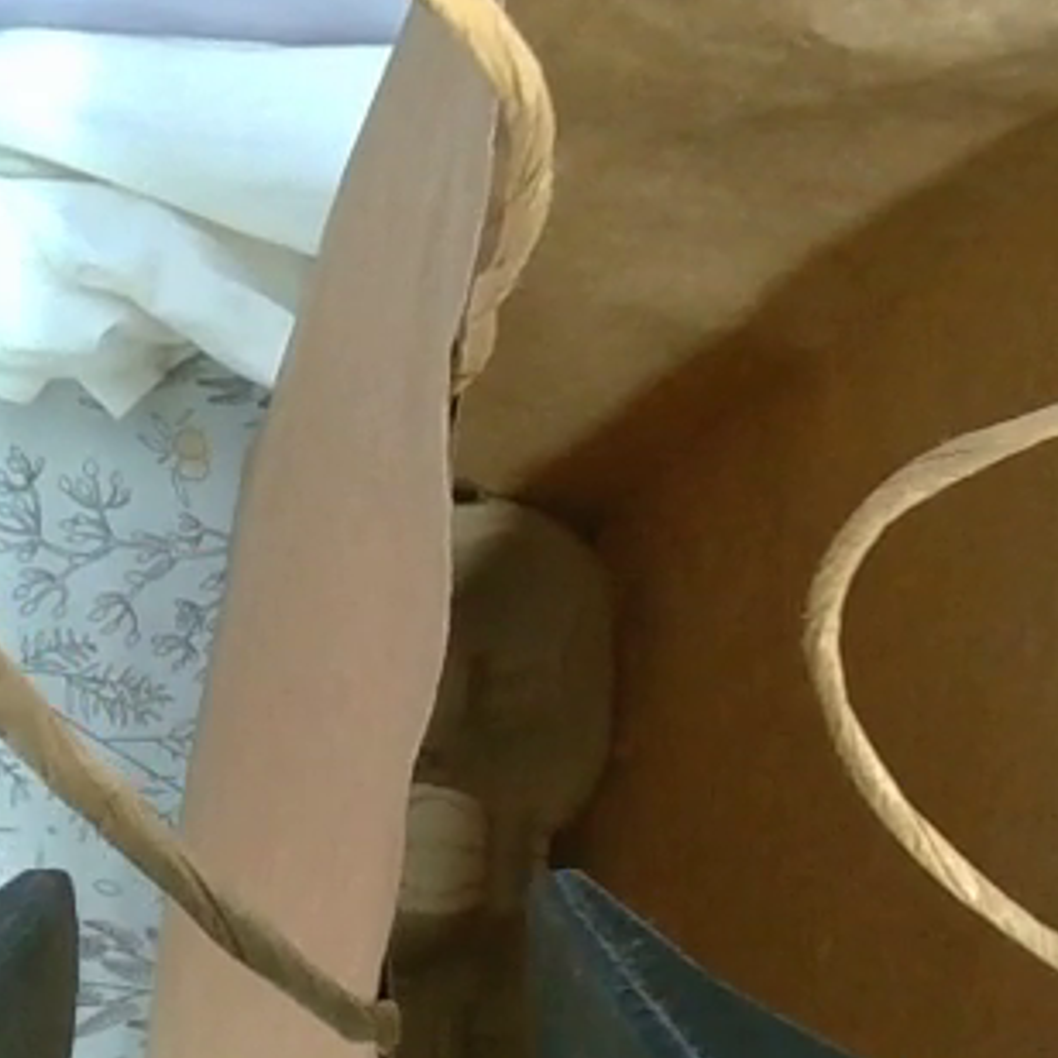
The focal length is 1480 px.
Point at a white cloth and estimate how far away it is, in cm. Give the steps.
Position in the image: (94, 180)
Edges: (103, 406), (121, 35)
Span in the image = √((121 - 103)² + (406 - 35)²) = 371 px
Actual span ≈ 10.9 cm
Distance from the camera = focal length · actual span / span in the image = 1480 · 10.9 / 371 = 43.5 cm
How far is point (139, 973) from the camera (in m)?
0.440
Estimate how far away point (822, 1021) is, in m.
0.307
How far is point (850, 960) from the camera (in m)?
0.300
